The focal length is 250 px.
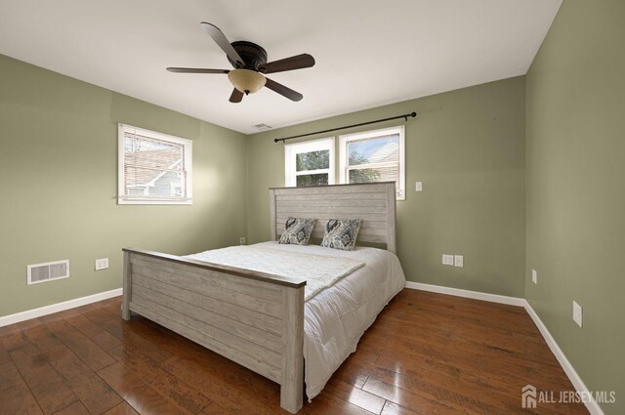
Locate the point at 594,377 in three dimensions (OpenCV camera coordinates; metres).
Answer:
(1.46, 0.88, 1.29)

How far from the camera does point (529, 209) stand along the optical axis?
251 centimetres

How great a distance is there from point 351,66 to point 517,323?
114 inches

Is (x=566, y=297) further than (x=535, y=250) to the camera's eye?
No

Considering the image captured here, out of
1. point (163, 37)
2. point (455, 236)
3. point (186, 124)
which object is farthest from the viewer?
point (186, 124)

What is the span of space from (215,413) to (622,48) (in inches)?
103

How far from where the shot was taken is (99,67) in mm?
2482

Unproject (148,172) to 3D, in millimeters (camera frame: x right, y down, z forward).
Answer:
(-2191, -471, 3346)

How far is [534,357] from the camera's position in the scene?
177 cm

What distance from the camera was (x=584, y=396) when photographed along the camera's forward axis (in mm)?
1365

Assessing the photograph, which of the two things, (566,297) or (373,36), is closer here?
(566,297)

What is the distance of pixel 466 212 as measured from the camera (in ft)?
9.57

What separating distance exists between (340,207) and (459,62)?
6.79ft

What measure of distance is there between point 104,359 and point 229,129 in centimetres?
362

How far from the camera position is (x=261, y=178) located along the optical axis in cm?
459

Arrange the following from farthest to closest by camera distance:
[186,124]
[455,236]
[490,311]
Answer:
1. [186,124]
2. [455,236]
3. [490,311]

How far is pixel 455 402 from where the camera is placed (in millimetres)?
1376

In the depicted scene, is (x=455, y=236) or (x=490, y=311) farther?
(x=455, y=236)

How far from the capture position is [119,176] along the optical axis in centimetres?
303

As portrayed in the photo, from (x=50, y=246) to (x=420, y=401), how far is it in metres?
3.52

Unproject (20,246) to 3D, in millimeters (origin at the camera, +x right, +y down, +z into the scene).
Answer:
(-2763, 370, 2367)

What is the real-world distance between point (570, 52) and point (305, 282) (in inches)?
88.2

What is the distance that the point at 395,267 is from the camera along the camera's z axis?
2.97 meters
